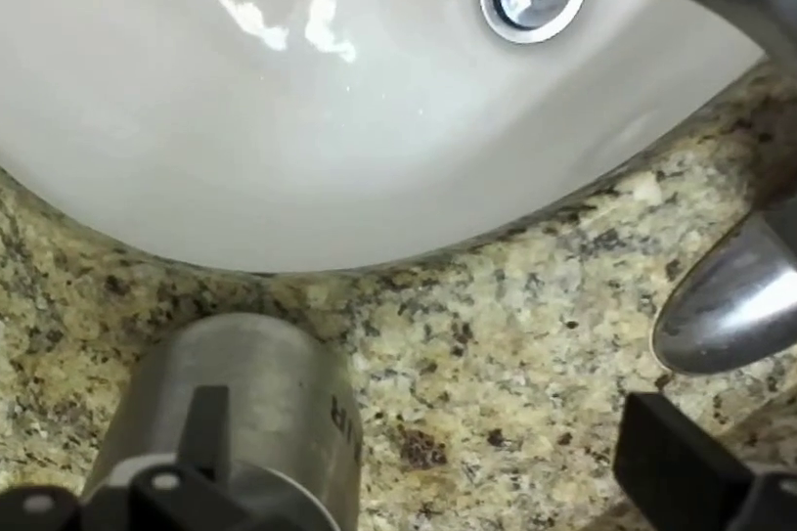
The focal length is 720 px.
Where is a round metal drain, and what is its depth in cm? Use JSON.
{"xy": [537, 19], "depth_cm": 24.2}
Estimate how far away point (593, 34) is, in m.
0.242
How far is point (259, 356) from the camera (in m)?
0.228
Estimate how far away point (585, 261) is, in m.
0.268
